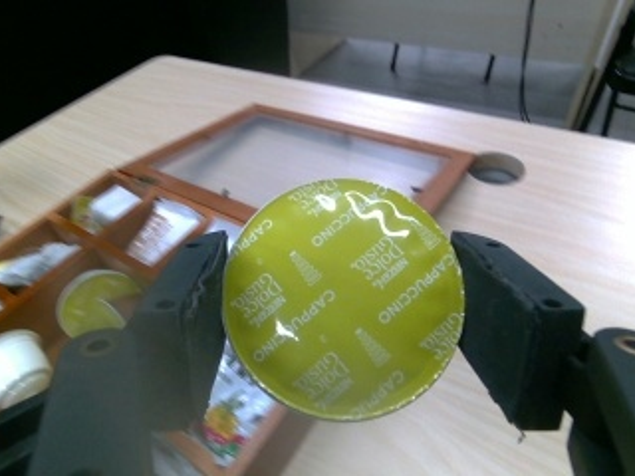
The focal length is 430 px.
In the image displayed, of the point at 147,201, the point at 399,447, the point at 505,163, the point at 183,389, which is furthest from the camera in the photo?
the point at 505,163

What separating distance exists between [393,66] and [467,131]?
1.806 meters

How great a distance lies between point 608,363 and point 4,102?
1.033 meters

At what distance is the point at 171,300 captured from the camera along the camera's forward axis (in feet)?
0.230

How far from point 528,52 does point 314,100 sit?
1.260 m

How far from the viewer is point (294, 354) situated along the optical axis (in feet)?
0.272

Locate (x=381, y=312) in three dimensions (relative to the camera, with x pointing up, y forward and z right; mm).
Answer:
(-14, 84, 12)

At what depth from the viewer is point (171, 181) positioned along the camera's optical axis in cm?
35.9

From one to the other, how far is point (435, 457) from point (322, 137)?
0.317 meters

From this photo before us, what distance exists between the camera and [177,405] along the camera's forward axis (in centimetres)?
7.2

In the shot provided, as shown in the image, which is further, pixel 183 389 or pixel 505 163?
pixel 505 163

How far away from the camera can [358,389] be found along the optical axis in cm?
8.2

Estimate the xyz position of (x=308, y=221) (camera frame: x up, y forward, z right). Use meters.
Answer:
(0.003, 0.087, -0.002)

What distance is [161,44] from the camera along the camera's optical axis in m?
1.064

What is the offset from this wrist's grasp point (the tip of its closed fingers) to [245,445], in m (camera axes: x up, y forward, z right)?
(-0.088, 0.082, -0.037)

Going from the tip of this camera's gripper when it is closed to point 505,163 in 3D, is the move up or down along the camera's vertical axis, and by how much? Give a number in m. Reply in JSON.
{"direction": "up", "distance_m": 0.076}

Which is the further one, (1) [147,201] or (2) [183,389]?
(1) [147,201]

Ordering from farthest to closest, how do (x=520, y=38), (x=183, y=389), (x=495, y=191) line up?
1. (x=520, y=38)
2. (x=495, y=191)
3. (x=183, y=389)

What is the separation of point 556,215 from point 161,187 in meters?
0.317

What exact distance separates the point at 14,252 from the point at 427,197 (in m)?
0.319

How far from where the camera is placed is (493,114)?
1706 millimetres

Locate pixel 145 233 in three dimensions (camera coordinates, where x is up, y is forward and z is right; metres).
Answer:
(0.004, 0.328, -0.133)

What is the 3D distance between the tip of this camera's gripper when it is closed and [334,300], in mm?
29

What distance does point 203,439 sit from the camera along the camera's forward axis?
0.677ft

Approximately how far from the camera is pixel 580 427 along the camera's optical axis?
0.069m

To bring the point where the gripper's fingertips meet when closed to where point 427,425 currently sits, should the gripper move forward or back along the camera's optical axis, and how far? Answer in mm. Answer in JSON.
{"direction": "forward", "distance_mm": 131}

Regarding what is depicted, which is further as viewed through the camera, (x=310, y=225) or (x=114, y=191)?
(x=114, y=191)
